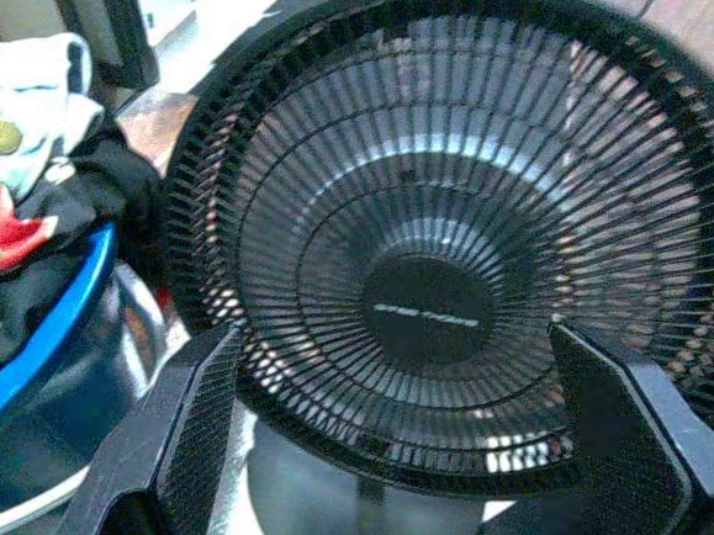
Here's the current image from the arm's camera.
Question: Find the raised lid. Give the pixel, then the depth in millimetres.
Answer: I can't tell, because I don't see any raised lid.

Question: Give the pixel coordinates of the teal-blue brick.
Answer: The camera can't see the teal-blue brick from here.

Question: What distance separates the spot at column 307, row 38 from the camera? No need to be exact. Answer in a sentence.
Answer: Seen from the camera, the spot at column 307, row 38 lies at a depth of 229 mm.

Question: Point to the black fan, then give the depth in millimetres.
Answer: column 443, row 240, 265 mm

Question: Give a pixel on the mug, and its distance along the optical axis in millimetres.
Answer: I can't find the mug in this picture.

